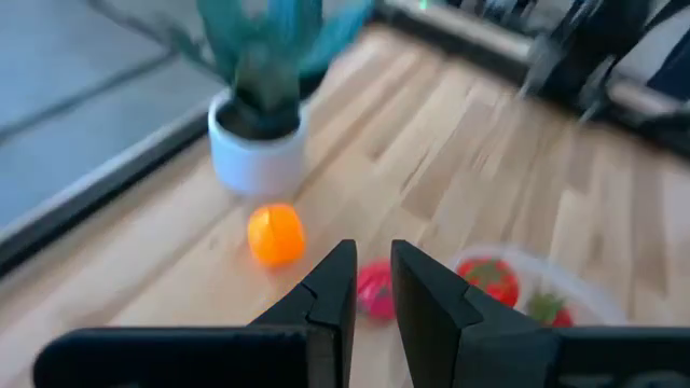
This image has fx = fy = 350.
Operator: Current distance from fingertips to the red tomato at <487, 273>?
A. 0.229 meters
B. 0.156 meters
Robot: A
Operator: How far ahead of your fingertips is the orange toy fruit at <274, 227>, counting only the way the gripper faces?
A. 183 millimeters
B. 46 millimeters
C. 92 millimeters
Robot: A
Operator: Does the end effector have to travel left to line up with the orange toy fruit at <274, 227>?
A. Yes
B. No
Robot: A
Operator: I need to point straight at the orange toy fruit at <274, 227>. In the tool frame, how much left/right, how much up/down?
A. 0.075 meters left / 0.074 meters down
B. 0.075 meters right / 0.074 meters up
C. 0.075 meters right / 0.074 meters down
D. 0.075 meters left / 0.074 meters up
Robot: A
